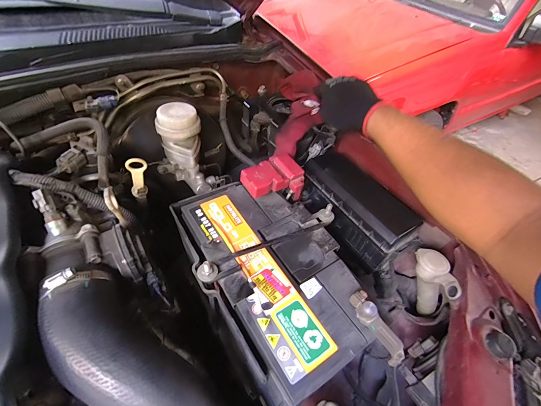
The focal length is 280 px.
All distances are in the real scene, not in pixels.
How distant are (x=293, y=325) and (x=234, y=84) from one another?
588 mm

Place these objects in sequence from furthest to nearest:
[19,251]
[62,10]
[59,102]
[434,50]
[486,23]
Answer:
1. [434,50]
2. [486,23]
3. [62,10]
4. [59,102]
5. [19,251]

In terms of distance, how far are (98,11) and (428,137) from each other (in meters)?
0.625

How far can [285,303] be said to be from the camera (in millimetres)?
340

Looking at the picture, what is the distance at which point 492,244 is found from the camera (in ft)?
0.936

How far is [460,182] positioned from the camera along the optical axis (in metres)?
0.307

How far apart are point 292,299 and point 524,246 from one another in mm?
241

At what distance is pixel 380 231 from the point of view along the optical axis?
441mm

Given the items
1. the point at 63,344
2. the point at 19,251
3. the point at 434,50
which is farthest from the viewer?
the point at 434,50

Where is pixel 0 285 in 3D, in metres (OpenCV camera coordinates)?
(-0.268, 0.082, 0.273)

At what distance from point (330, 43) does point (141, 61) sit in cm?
132.3

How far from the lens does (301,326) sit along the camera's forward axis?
1.063ft

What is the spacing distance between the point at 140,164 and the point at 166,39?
286 mm

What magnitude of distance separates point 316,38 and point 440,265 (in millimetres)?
1572

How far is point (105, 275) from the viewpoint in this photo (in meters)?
0.329

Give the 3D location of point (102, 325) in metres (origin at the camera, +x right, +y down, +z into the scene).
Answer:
(-0.167, 0.122, 0.274)

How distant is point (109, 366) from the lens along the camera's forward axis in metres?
0.253

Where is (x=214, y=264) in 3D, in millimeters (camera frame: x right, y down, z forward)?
(-73, 80, 358)

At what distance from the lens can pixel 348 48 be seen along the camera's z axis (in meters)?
1.550

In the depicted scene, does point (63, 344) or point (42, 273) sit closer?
point (63, 344)

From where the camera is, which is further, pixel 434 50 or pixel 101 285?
pixel 434 50

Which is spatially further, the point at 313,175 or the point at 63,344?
the point at 313,175

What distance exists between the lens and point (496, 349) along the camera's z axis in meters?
0.349
